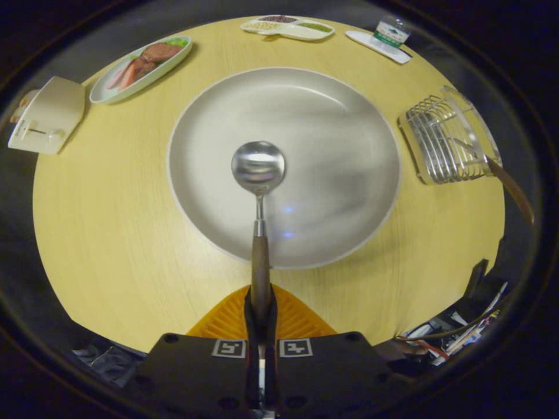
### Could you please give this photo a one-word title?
Tabletop

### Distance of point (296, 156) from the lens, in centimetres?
16.5

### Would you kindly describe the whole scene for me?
A wide-angle view looks down on a light wooden table with a large, empty, pale round dish in the middle and a gripper reaching in from the bottom edge. Around the dish are an oval plate of food, a small divided dish, a metal wire rack and a pale box-like container. Beyond the table the surroundings are dark, with some cluttered items at the lower right.

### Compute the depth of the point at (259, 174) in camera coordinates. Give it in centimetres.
15.0

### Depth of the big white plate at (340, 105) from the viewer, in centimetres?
16.2

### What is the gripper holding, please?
A metal spoon or ladle with a brown handle

